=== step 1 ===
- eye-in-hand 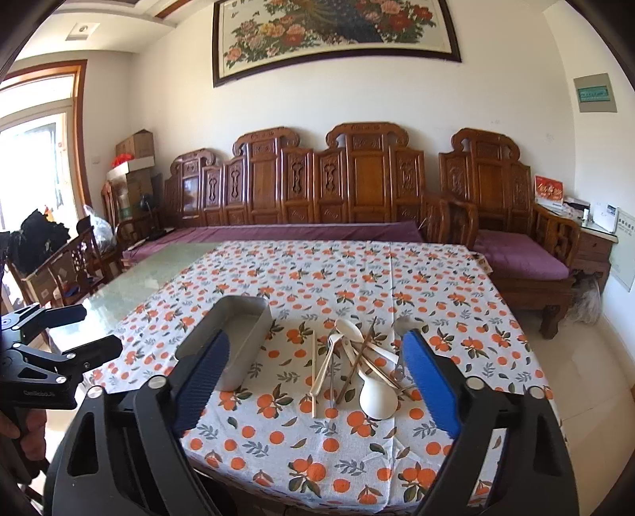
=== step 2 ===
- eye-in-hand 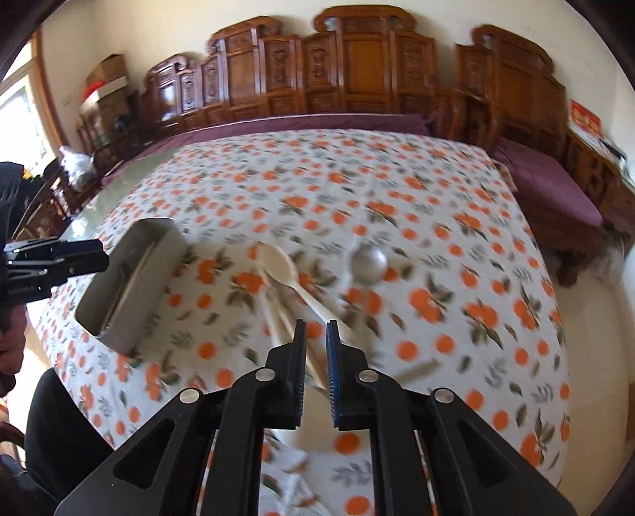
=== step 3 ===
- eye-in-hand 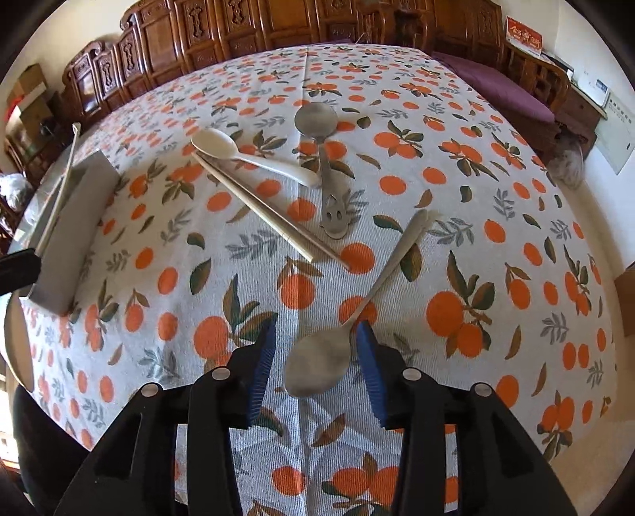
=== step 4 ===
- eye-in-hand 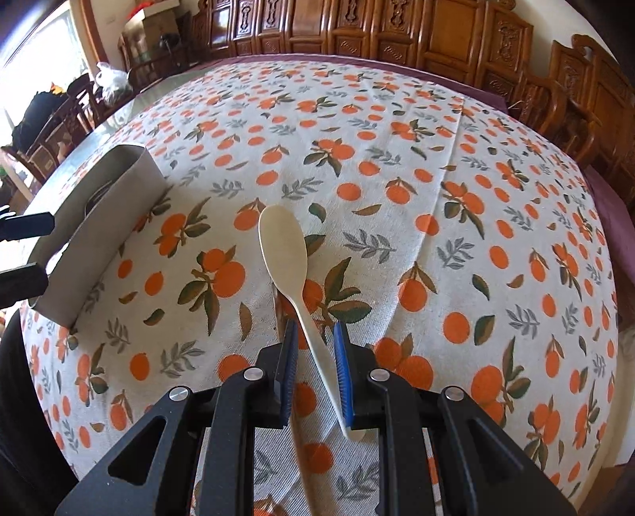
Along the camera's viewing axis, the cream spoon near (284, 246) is 15.9 centimeters out.
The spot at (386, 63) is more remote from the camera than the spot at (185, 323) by 58.8 centimeters.
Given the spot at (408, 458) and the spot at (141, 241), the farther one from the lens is the spot at (141, 241).
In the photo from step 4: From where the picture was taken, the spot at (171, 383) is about 12.9 centimeters away.
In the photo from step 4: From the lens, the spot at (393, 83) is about 33.9 centimeters away.
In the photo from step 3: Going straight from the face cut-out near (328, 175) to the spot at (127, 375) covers 21.6 centimeters.
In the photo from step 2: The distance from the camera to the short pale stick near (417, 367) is 20.4 centimeters.
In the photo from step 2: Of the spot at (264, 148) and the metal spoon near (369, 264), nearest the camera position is the metal spoon near (369, 264).
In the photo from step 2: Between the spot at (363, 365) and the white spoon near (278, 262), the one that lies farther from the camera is the white spoon near (278, 262).
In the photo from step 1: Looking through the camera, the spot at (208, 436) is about 26.6 centimeters away.
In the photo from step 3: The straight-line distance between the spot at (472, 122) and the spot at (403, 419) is 32.6 centimeters.
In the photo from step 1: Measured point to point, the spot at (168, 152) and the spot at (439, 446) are 252.9 centimeters apart.
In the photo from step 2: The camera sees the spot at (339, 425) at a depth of 6.6 centimeters.
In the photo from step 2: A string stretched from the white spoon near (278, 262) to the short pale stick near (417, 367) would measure 19.3 centimeters.
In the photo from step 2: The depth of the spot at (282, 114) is 116.5 centimeters.
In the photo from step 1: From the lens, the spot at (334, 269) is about 70.8 centimeters away.
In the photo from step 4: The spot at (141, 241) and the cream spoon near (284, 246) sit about 15.1 centimeters from each other.
